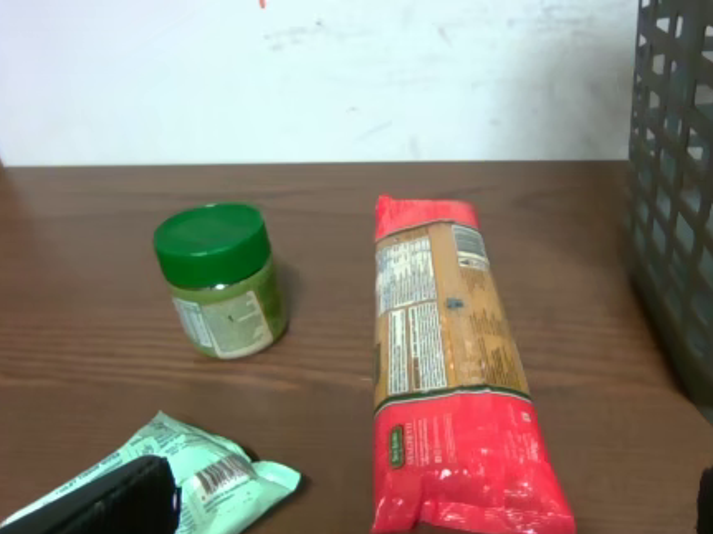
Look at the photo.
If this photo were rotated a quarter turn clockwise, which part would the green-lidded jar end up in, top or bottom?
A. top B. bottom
A. top
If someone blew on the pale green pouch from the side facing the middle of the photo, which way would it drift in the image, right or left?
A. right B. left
B. left
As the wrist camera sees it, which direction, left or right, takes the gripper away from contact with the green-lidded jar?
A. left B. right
B. right
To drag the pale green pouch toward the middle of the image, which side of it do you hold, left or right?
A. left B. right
B. right
